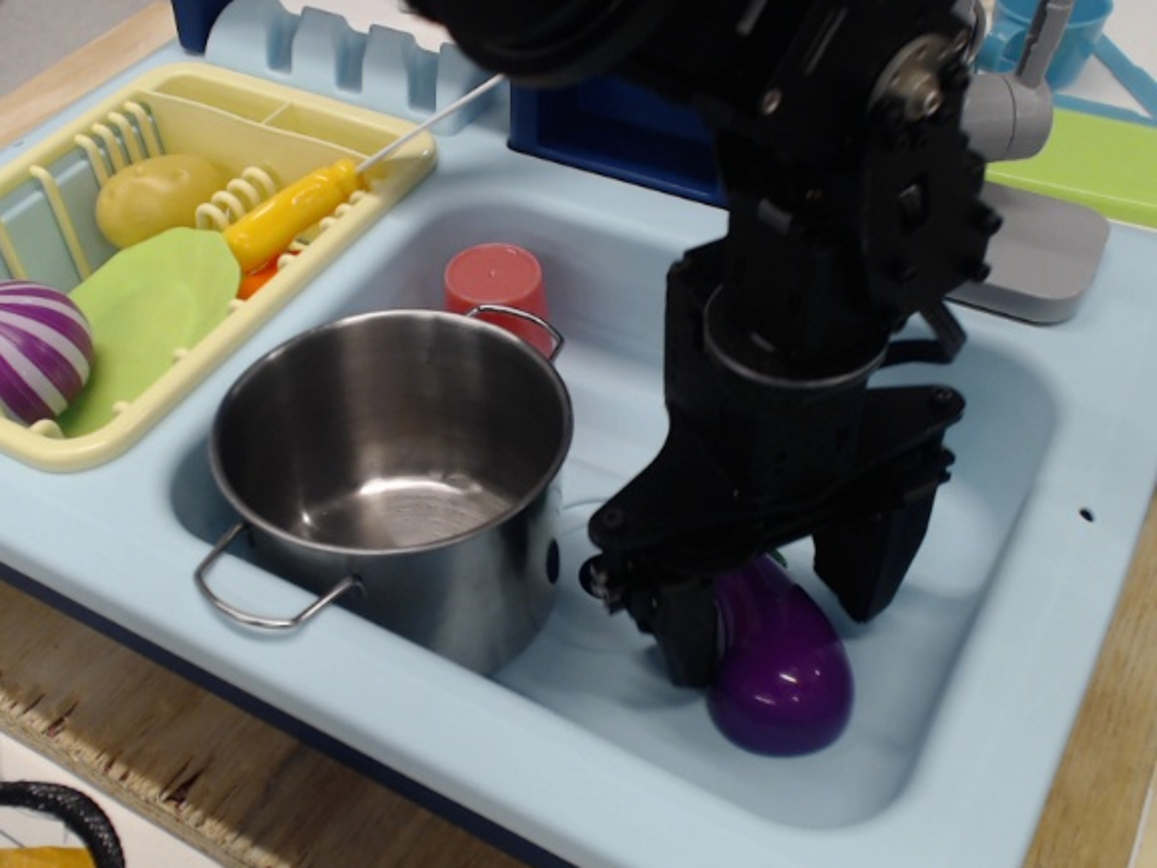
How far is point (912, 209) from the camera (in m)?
0.243
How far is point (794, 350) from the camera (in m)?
0.255
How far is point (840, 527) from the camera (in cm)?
34.0
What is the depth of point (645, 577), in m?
0.300
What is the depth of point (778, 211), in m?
0.238
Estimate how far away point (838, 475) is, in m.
0.293
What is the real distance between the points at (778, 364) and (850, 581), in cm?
11.2
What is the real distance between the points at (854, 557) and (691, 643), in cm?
6.0
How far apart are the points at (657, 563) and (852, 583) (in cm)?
7.8
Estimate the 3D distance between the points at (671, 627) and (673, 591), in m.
0.013
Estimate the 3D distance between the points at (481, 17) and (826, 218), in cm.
9.9
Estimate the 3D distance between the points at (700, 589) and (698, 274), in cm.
7.5
